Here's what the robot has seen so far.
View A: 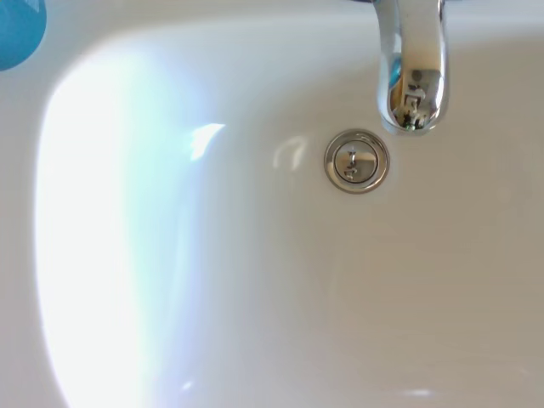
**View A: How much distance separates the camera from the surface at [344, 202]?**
Roughly 36.8cm.

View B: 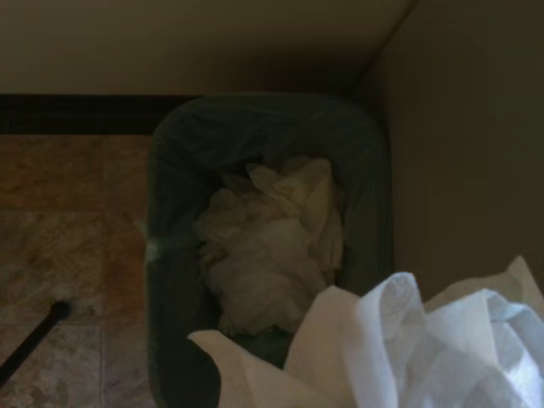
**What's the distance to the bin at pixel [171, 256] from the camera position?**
Around 56.4cm.

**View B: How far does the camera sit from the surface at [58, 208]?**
Somewhere near 88.7cm.

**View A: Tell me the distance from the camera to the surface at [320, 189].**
Its depth is about 36.9cm.

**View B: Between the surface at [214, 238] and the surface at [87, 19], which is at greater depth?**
The surface at [214, 238] is more distant.

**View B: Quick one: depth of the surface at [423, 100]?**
Around 44.6cm.

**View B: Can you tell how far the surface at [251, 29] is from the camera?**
It's roughly 51.8cm from the lens.

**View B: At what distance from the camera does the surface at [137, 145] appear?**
Around 89.3cm.

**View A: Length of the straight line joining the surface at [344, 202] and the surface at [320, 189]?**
That's roughly 1.9cm.

